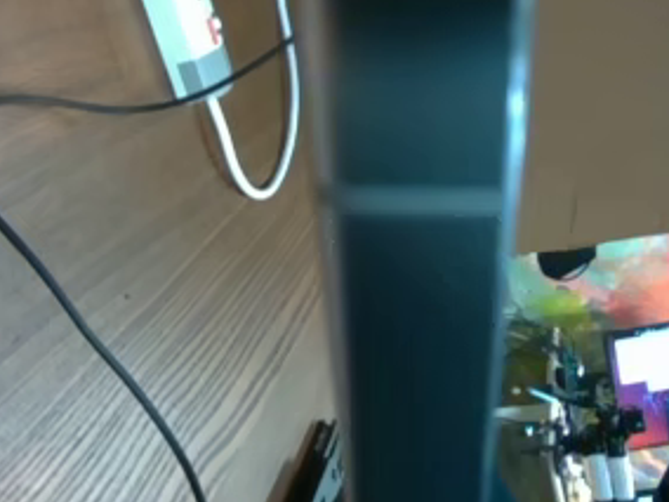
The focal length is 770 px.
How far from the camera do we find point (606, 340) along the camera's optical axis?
8.258 feet

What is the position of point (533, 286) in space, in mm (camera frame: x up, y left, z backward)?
(-124, -700, -2618)

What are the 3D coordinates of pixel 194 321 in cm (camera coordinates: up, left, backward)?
(-4.9, 9.6, -55.1)

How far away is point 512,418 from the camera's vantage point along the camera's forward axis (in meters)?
2.248

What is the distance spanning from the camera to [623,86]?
852 millimetres

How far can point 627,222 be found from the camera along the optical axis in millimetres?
924

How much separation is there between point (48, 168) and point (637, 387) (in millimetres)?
2437

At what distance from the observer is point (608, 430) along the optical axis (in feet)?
6.767

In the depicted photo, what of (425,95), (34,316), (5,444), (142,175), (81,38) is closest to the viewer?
(425,95)

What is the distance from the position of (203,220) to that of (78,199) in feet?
0.426

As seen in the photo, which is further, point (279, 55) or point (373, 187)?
point (279, 55)

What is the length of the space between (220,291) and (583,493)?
190.5 centimetres

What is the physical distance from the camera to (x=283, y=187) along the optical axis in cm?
71.0

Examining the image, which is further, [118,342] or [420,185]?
[118,342]

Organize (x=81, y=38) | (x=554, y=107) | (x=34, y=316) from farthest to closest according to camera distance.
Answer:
(x=554, y=107) > (x=81, y=38) > (x=34, y=316)

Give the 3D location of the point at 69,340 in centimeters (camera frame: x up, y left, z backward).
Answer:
(-4.8, 14.2, -43.6)

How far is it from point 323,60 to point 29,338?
40.3 cm

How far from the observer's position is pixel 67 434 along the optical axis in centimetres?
42.7

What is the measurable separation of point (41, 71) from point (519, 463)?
1.986 metres

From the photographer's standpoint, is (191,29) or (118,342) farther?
(191,29)

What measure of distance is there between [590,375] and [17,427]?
2.384 meters

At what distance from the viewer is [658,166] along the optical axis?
2.894 feet

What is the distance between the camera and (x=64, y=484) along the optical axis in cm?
42.1
